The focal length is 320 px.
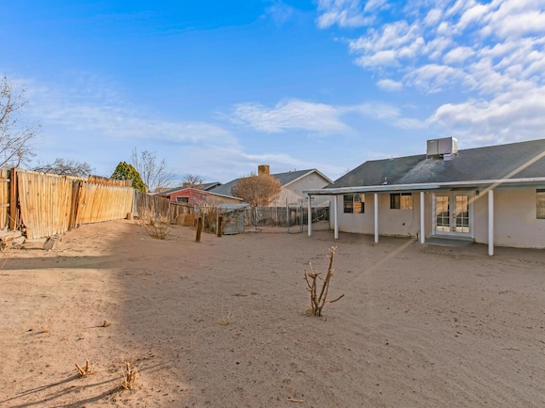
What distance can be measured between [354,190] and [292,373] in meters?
12.3

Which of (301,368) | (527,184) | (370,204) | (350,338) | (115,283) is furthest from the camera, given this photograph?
(370,204)

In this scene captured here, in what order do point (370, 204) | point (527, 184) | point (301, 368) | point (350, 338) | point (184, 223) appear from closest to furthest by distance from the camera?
point (301, 368) → point (350, 338) → point (527, 184) → point (370, 204) → point (184, 223)

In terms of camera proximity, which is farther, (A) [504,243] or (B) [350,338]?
(A) [504,243]

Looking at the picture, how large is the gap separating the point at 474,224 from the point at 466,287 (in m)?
7.08

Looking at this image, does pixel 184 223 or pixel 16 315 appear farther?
pixel 184 223

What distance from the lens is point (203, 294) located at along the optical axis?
5556 millimetres

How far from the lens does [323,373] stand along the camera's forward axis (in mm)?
2926

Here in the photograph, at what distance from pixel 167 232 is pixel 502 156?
14583 millimetres

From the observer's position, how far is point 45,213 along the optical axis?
29.4 ft

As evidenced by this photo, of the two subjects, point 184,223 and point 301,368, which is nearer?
point 301,368

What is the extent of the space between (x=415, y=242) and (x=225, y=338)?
36.8 ft

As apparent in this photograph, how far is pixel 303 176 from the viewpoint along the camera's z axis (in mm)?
30137

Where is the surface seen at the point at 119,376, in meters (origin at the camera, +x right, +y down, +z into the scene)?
(-1.34, 1.51, 2.80)

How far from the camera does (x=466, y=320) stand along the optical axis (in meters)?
4.46

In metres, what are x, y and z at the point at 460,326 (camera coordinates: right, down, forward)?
(2.54, 1.66, 4.19)

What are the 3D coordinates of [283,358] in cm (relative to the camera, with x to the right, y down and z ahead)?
(12, 157, 320)

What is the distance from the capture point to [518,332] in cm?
401

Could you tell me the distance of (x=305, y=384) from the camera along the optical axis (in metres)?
2.75

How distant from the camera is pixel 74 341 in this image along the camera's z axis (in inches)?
136

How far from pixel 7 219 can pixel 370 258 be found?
32.4ft

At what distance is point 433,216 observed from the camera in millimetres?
13527

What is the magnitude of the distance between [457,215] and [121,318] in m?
13.0
